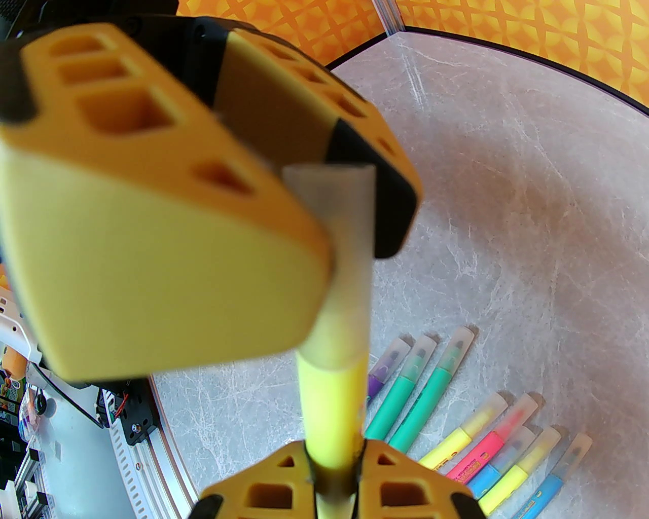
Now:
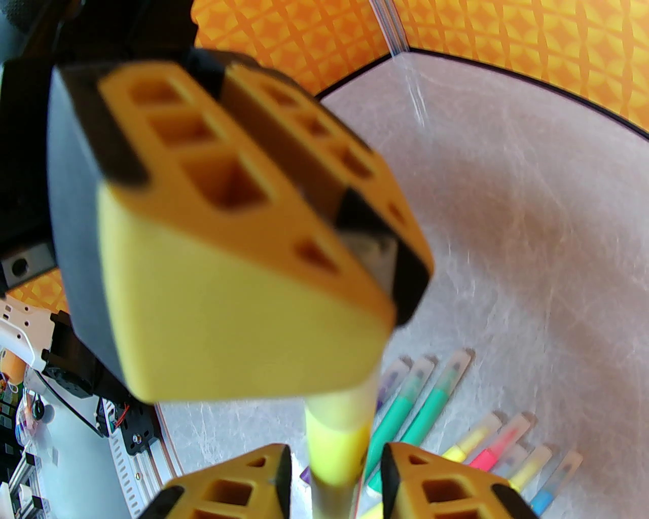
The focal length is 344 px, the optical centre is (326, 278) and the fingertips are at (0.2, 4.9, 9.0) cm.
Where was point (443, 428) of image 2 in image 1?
[446, 409]
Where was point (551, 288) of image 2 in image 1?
[555, 263]
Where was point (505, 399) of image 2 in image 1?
[510, 378]
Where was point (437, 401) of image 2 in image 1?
[439, 381]
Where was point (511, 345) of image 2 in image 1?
[516, 322]
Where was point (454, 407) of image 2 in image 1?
[457, 387]
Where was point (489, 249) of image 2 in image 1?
[490, 223]
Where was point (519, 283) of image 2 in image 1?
[522, 257]
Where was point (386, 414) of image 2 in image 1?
[387, 396]
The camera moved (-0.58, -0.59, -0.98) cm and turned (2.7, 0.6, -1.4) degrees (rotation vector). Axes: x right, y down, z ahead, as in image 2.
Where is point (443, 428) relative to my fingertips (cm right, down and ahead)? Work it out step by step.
Same point in image 1: (446, 409)
Lens distortion: small
Without the rotation = (446, 409) rotated by (-2.7, -0.6, 1.4) degrees = (441, 430)
Disparity in x = 441 - 443 = -2 px, too small to triangulate
Estimated depth ~ 23.4 cm
Right of the camera ~ 9.0 cm
Down from the camera ~ 11.6 cm
Offset = (right, down, depth) - fingertips = (9.0, 11.6, 23.4) - (0.2, 4.9, 9.0) = (8.8, 6.7, 14.4) cm
Between the fingers? no
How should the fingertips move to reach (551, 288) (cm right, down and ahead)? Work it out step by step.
Same point in image 1: (555, 263)
Lens distortion: small
Without the rotation = (555, 263) rotated by (-2.7, -0.6, 1.4) degrees = (550, 285)
Disparity in y = 285 - 288 = -3 px, too small to triangulate
Estimated depth ~ 25.2 cm
Right of the camera ~ 19.9 cm
Down from the camera ~ 0.9 cm
Offset = (right, down, depth) - fingertips = (19.9, 0.9, 25.2) - (0.2, 4.9, 9.0) = (19.7, -4.0, 16.2) cm
Between the fingers? no
